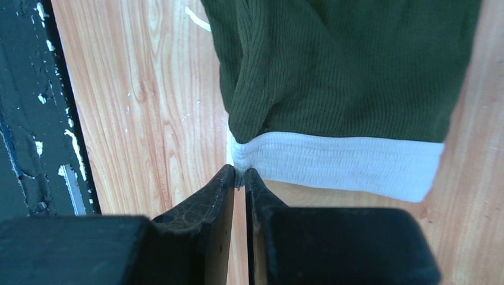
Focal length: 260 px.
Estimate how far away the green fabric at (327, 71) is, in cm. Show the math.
Actual size: about 14.7 cm
Edges: (220, 71), (465, 71)
Size in the image = 465 - 220 = 245 px
Distance = focal length * actual size / size in the image = 260 * 14.7 / 245 = 15.6 cm
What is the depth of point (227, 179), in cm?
12.2
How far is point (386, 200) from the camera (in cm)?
18.3
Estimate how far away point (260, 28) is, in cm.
13.2
